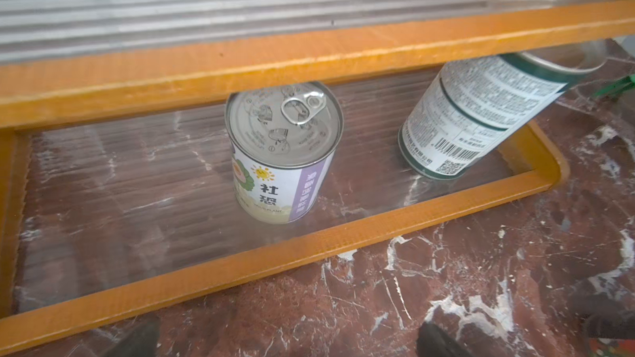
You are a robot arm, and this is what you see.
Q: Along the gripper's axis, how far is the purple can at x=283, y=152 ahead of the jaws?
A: 8.7 cm
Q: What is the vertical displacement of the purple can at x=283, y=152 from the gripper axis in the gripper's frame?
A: up: 3.4 cm
